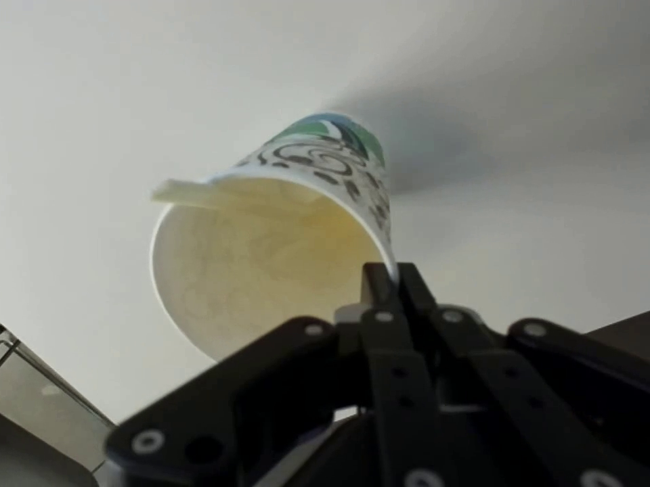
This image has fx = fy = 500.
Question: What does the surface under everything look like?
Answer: It's a plain white, smooth surface.

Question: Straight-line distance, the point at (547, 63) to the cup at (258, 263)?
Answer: about 15.1 centimetres

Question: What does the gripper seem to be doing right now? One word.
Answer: Grasping

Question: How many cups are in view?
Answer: There is one cup.

